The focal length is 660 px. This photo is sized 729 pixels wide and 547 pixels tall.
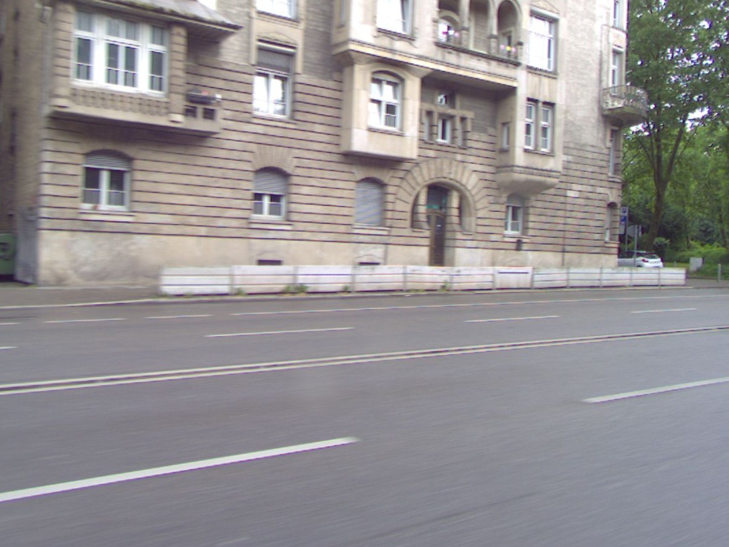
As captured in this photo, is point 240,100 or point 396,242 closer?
point 240,100

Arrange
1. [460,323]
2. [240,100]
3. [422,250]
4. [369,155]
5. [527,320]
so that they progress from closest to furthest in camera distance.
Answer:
[460,323] → [527,320] → [240,100] → [369,155] → [422,250]

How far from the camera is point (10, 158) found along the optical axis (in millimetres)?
21427

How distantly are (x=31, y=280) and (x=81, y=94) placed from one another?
16.8 feet

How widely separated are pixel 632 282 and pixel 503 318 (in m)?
18.4

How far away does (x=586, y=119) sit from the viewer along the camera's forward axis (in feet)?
106

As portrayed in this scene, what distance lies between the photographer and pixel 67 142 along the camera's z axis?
17.4 meters

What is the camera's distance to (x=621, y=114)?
34214 millimetres

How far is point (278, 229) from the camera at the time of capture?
22043mm

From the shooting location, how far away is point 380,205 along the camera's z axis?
82.1 ft

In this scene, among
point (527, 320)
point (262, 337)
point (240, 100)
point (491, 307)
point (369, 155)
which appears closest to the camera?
point (262, 337)

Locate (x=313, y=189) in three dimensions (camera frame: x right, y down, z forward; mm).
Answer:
(-1787, -2788, 22833)

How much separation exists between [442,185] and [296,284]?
1031 cm

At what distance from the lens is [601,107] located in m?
32.8

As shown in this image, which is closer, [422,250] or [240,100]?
[240,100]

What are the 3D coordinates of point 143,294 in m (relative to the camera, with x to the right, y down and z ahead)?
(-5.57, 0.54, 16.10)

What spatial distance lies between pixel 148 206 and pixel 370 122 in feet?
28.1

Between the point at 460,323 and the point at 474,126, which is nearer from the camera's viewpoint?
the point at 460,323

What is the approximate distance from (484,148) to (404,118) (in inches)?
202

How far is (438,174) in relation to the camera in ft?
87.1

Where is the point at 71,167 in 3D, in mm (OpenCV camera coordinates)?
(-8260, -2881, 17529)

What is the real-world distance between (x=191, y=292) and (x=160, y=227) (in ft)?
11.4

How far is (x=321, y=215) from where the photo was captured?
23.1 meters
